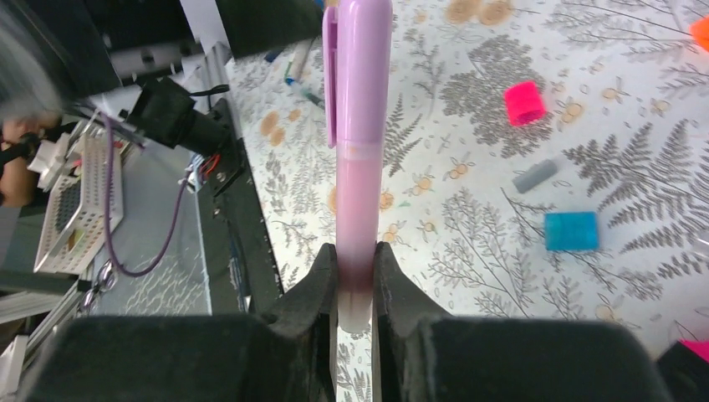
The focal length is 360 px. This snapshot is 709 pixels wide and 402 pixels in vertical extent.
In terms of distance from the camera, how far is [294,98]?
519 mm

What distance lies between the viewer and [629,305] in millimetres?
219

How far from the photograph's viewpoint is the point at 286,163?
0.479m

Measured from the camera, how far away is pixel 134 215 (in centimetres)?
74.0

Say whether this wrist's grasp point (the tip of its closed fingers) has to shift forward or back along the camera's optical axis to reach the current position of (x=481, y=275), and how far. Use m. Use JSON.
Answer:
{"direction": "forward", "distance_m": 0.130}

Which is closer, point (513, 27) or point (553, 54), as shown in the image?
point (553, 54)

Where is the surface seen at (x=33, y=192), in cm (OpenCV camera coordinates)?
(-115.0, -4.6, 126.9)

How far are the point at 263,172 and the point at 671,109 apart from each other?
0.432 metres

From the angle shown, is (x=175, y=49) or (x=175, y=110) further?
(x=175, y=110)

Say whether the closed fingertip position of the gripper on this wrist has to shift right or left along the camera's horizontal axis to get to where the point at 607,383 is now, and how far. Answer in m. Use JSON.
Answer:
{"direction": "right", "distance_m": 0.022}

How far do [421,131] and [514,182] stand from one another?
0.111 meters

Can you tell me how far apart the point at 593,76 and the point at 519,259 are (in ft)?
0.498

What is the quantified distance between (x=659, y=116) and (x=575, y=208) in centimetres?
8.0

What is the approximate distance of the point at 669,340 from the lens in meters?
0.204

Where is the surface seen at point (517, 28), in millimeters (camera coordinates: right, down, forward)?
(147, -163, 331)

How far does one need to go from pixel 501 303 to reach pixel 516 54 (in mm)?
218

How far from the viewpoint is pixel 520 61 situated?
0.318 metres

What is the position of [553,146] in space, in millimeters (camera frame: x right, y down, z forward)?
(151, -45, 277)

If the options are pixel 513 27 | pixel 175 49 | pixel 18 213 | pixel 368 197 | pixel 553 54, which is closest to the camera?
pixel 368 197

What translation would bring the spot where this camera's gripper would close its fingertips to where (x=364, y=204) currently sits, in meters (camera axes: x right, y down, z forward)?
(0.003, -0.018, -0.034)

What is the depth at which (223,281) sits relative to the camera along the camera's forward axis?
1.549ft

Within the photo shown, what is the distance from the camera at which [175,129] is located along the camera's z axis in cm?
51.5

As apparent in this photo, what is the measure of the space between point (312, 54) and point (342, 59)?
0.470 meters

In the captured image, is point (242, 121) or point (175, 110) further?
point (242, 121)

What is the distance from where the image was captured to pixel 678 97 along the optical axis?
238mm

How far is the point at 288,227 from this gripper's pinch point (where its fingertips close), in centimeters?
29.7

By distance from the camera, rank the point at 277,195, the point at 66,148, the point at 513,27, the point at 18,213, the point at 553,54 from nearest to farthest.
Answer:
the point at 553,54 → the point at 513,27 → the point at 277,195 → the point at 66,148 → the point at 18,213
